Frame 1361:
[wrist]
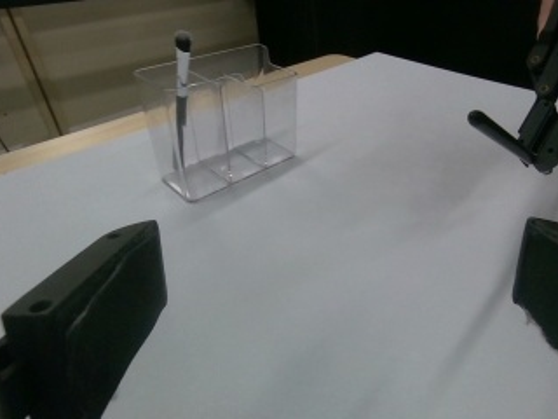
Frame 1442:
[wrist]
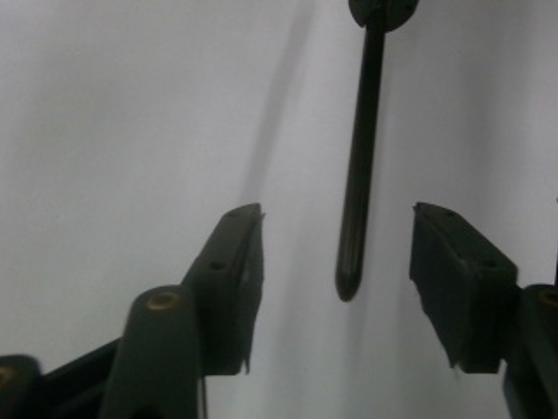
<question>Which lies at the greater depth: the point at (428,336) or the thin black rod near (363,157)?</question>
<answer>point at (428,336)</answer>
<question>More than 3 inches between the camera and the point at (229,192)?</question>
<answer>Yes.</answer>
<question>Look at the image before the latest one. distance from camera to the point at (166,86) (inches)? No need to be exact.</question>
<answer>13</answer>
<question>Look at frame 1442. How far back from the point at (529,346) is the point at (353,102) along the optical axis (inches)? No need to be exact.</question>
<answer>5</answer>
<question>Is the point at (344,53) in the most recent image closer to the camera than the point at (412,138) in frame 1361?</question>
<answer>Yes.</answer>
